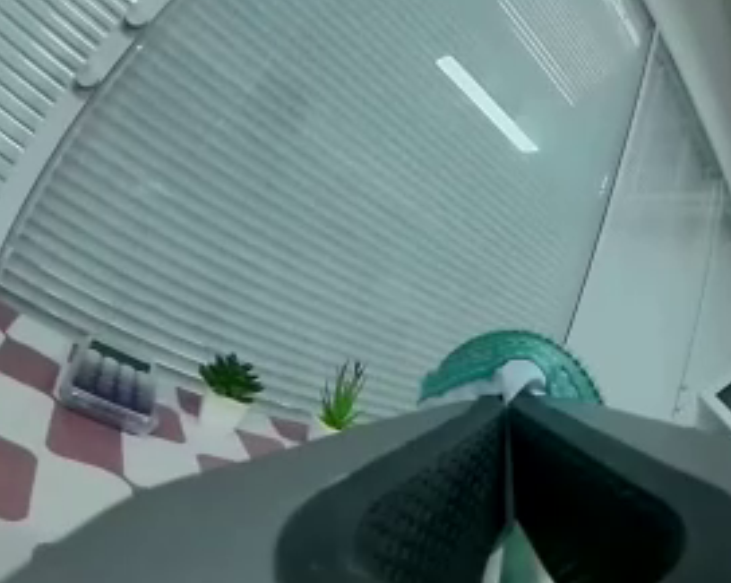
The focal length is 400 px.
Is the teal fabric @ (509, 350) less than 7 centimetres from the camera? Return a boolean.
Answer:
False
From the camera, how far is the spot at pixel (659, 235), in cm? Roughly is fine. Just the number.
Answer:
120
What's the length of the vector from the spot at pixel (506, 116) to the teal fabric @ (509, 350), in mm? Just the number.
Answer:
801
